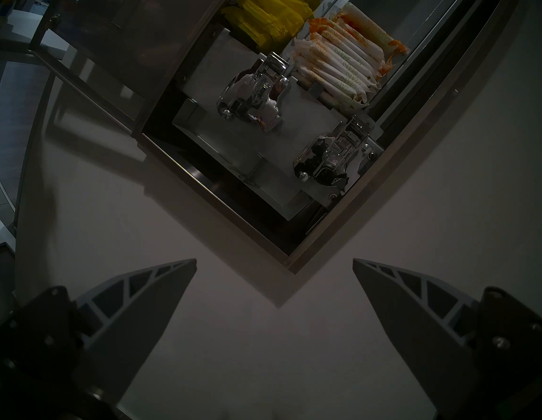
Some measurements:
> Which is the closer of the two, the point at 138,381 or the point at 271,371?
the point at 271,371
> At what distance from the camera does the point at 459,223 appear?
303 mm
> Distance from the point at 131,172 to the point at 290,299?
352 mm
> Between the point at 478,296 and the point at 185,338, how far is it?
544 mm
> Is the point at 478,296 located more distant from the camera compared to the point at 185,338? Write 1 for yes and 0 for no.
0
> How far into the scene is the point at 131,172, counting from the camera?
386 mm
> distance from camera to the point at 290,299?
385 mm
